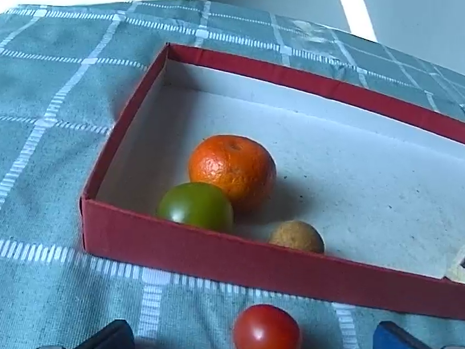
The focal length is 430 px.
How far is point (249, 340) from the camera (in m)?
0.15
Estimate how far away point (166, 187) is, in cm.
22.7
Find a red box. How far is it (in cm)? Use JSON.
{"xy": [325, 270], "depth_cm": 18.0}
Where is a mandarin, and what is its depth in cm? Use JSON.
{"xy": [232, 166], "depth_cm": 20.5}
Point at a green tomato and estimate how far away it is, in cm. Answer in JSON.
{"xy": [195, 206], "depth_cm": 18.0}
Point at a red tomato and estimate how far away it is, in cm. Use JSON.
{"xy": [266, 339], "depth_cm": 15.0}
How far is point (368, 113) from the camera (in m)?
0.33
